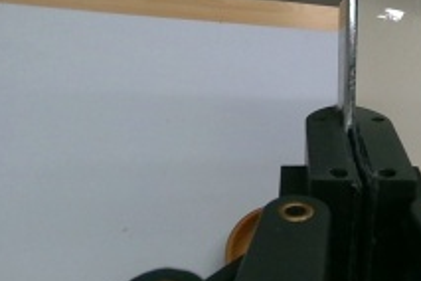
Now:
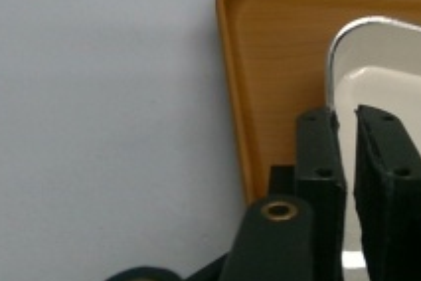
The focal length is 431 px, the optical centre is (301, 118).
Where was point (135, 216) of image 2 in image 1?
out of view
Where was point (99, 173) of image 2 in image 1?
out of view
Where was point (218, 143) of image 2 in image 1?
out of view
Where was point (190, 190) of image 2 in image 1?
out of view
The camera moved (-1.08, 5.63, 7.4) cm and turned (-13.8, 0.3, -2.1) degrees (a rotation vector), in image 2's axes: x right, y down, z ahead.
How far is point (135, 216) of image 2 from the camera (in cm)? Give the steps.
Match in image 1: out of view, so can't triangulate
Estimated depth ≈ 11.9 cm
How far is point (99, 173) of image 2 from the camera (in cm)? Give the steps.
Match in image 1: out of view, so can't triangulate
Estimated depth ≈ 12.3 cm
